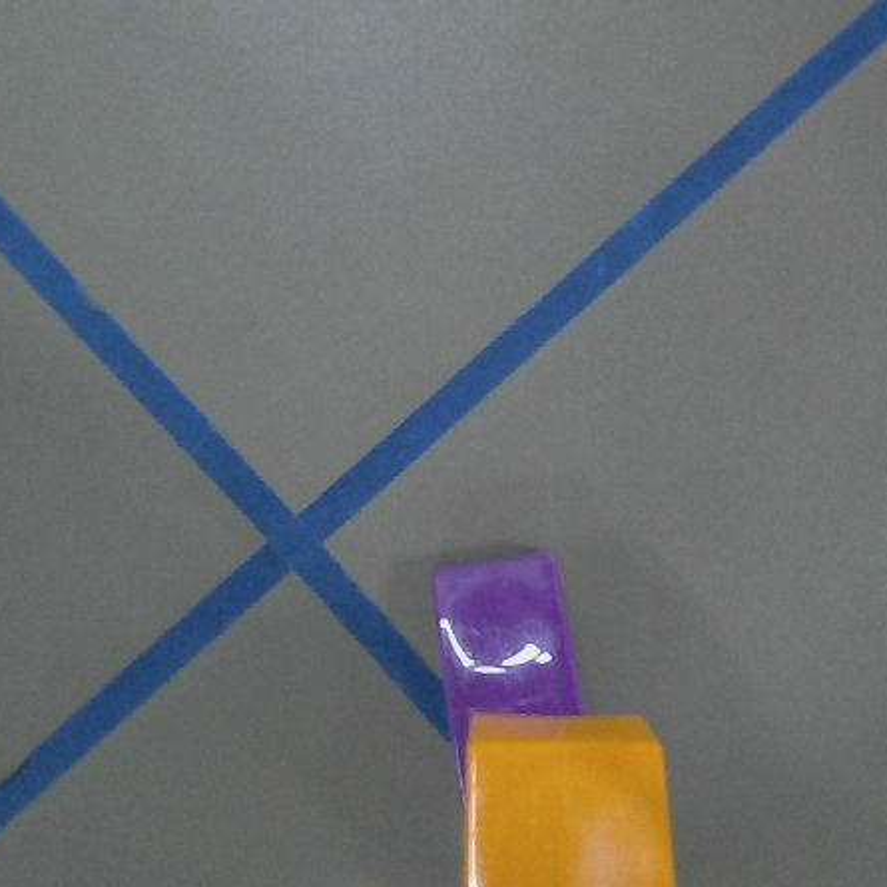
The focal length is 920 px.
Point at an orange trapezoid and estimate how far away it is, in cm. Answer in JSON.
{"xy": [567, 826], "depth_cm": 14.6}
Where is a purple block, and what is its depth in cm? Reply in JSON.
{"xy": [505, 642], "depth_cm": 22.6}
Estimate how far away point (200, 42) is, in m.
0.24
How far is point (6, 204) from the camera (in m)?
0.24
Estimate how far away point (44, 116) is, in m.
0.24
